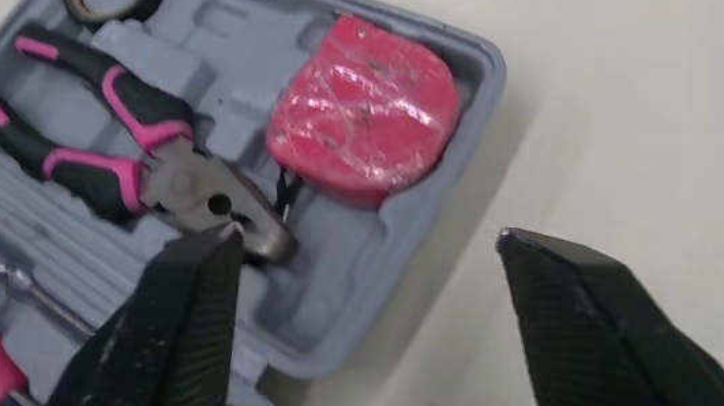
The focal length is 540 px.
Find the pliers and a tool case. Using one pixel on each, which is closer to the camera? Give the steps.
Pliers: pixel (186, 181), depth ≈ 17.7 cm
Tool case: pixel (246, 11), depth ≈ 20.9 cm
Depths: 17.7 < 20.9
Closer: pliers
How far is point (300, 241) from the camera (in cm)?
17.0
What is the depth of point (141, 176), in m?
0.179
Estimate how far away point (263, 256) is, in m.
0.162
